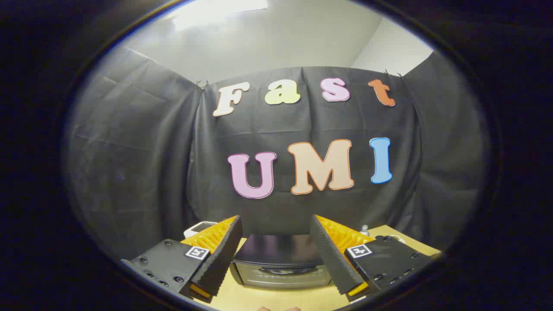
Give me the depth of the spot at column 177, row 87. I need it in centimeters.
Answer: 71.8 centimeters from the camera.
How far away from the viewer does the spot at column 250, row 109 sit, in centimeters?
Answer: Close to 85.7 centimeters.
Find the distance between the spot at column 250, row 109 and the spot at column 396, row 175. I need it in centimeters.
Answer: Looks like 107.1 centimeters.
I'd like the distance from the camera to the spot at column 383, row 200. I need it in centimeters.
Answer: I'd estimate 66.3 centimeters.
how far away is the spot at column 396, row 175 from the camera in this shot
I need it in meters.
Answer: Roughly 0.664 meters from the viewpoint.
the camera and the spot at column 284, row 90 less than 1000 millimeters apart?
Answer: Yes.
